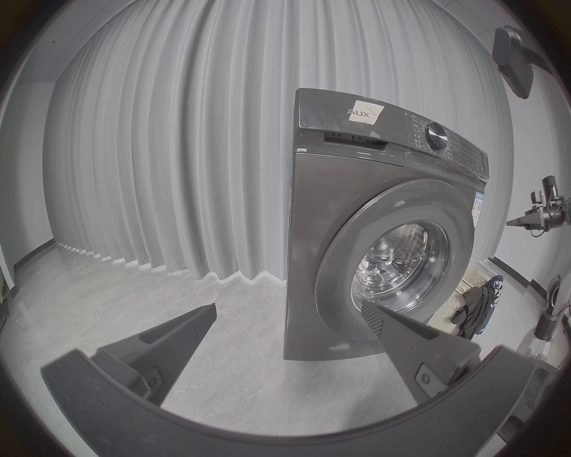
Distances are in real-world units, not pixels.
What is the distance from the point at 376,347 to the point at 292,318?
41.3cm

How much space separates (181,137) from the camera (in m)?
0.657

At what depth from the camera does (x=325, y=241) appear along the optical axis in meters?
0.307

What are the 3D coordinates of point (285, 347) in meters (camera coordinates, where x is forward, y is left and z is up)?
(0.457, -0.001, -0.414)

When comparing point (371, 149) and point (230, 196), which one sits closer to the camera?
point (371, 149)

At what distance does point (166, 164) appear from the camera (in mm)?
732

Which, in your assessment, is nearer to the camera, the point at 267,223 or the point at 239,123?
the point at 239,123

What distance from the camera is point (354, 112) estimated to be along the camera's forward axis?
21.5 cm

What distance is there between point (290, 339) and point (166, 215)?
3.155ft

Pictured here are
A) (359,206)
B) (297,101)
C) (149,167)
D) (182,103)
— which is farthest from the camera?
(149,167)

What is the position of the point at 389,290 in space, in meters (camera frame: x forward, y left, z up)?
(0.422, -0.336, -0.201)

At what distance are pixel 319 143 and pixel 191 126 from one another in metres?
0.824

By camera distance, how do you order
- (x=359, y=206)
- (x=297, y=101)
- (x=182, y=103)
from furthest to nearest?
(x=182, y=103), (x=359, y=206), (x=297, y=101)

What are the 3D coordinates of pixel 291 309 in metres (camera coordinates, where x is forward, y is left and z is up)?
(0.380, -0.016, -0.215)

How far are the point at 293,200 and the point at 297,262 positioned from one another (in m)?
0.133

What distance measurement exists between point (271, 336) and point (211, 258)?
59.3 centimetres

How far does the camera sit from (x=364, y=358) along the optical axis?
1.592ft

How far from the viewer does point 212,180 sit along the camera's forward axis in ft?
2.483

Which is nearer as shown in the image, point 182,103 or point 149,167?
point 182,103

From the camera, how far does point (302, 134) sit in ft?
0.773

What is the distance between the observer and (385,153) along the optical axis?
0.236 metres

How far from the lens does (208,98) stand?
59.5 centimetres
